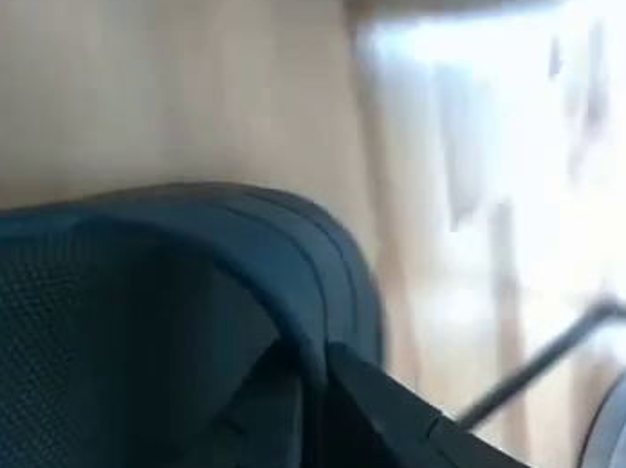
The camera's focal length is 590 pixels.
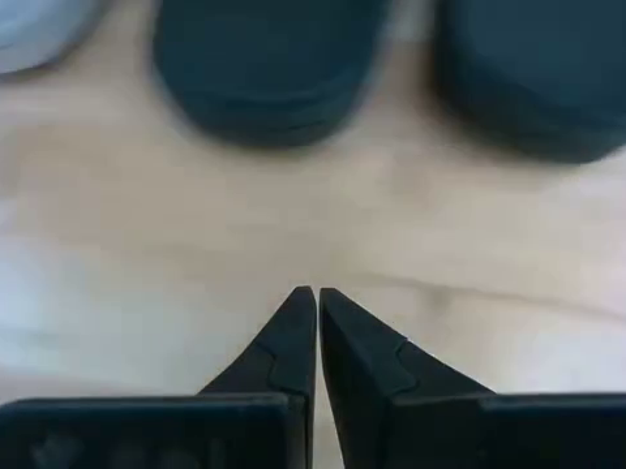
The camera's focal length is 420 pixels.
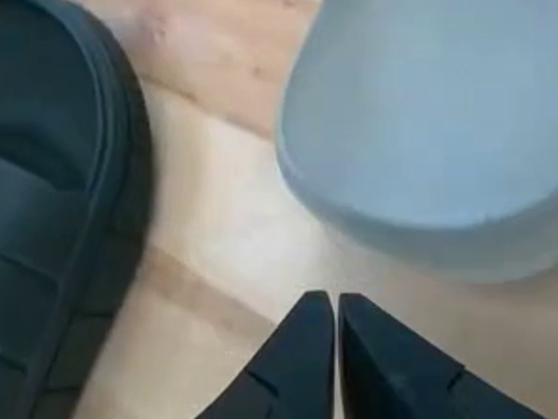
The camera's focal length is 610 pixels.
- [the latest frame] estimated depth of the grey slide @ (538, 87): 116mm
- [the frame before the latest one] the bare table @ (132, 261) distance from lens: 143mm
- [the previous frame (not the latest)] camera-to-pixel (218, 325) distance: 140mm
